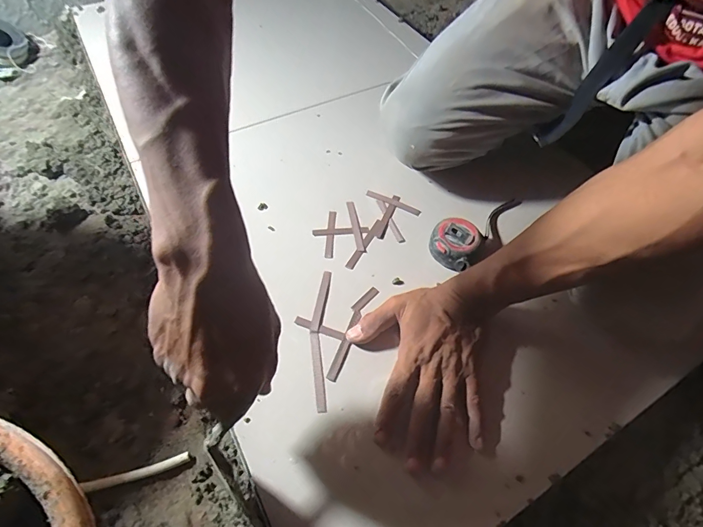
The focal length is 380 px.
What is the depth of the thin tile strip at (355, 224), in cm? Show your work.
Endpoints: (351, 201), (361, 252)
Actual span ≈ 6.9 cm
Apparent span = √((361 − 351)² + (252 − 201)²) = 52 px
Depth = focal length × actual span ÷ apparent span = 380 × 6.9 ÷ 52 = 50.4 cm
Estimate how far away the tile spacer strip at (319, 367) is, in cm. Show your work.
Endpoints: (314, 331), (322, 413)
Actual span ≈ 8.6 cm
Apparent span = √((322 − 314)² + (413 − 331)²) = 82 px
Depth = focal length × actual span ÷ apparent span = 380 × 8.6 ÷ 82 = 39.9 cm
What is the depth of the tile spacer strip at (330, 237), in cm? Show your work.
Endpoints: (332, 211), (328, 258)
Actual span ≈ 6.2 cm
Apparent span = √((332 − 328)² + (258 − 211)²) = 47 px
Depth = focal length × actual span ÷ apparent span = 380 × 6.2 ÷ 47 = 50.1 cm
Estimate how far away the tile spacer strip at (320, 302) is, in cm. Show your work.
Endpoints: (328, 271), (314, 332)
Actual span ≈ 7.4 cm
Apparent span = √((328 − 314)² + (332 − 271)²) = 63 px
Depth = focal length × actual span ÷ apparent span = 380 × 7.4 ÷ 63 = 44.6 cm
